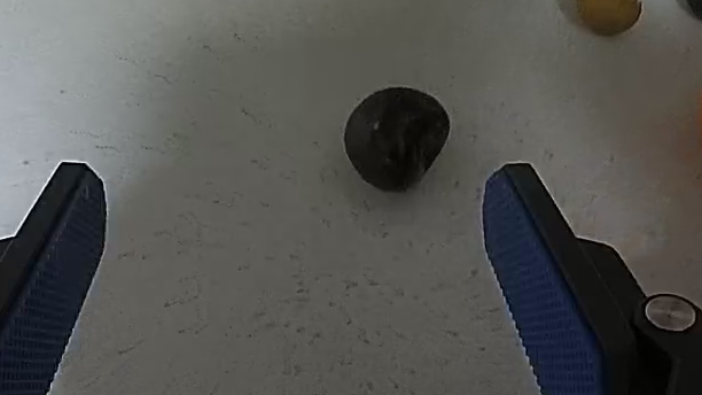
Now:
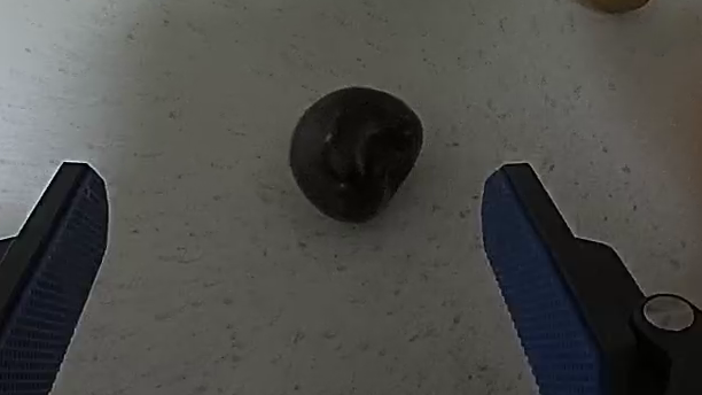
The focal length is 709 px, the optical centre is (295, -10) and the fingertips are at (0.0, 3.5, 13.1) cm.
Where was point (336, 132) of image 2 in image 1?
[382, 121]
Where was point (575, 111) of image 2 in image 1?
[570, 115]
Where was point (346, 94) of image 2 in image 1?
[390, 92]
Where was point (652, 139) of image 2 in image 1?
[633, 139]
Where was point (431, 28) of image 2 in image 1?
[454, 44]
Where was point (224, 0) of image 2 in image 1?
[284, 18]
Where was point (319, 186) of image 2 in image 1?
[368, 164]
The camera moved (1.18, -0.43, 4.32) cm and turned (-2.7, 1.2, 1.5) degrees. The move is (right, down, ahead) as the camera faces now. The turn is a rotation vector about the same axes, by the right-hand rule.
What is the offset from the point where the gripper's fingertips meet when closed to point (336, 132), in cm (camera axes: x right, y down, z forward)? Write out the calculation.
Match in image 1: (382, 121)
Lens distortion: small
With the camera's turn undone = (382, 121) rotated by (2.7, -1.2, -1.5) degrees = (369, 84)
Disparity in y = 84 − 132 = -48 px
Pixels from centre = 84 − (-10) = 94 px
Depth = (focal length × move down − pixels from centre × move ahead) / disparity = (709 × (-0.43) − 94 × 4.32) / (-48) = (-304.87 − 406.08) / (-48) = -710.95 / (-48) = 14.8 cm
Right of the camera = (x − centre x) × depth / focal length = (336 − 295) × 14.8 / 709 = 0.9 cm
Down from the camera = (y − centre y) × depth / focal length = (132 − (-10)) × 14.8 / 709 = 3.0 cm
Offset = (right, down, depth) − fingertips = (0.9, 3.0, 14.8) − (0.0, 3.5, 13.1) = (0.9, -0.5, 1.7) cm
Would the fingertips close on that exact spot? no
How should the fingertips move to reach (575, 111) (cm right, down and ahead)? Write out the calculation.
Match in image 1: (570, 115)
Lens distortion: noticeable, but triangulation still works here
With the camera's turn undone = (570, 115) rotated by (2.7, -1.2, -1.5) degrees = (554, 73)
Disparity in y = 73 − 111 = -38 px
Pixels from centre = 73 − (-10) = 83 px
Depth = (focal length × move down − pixels from centre × move ahead) / disparity = (709 × (-0.43) − 83 × 4.32) / (-38) = (-304.87 − 358.56) / (-38) = -663.43 / (-38) = 17.5 cm
Right of the camera ≈ 7.4 cm
Down from the camera ≈ 3.2 cm
Offset = (right, down, depth) − fingertips = (7.4, 3.2, 17.5) − (0.0, 3.5, 13.1) = (7.4, -0.3, 4.4) cm
Would the fingertips close on that exact spot? no
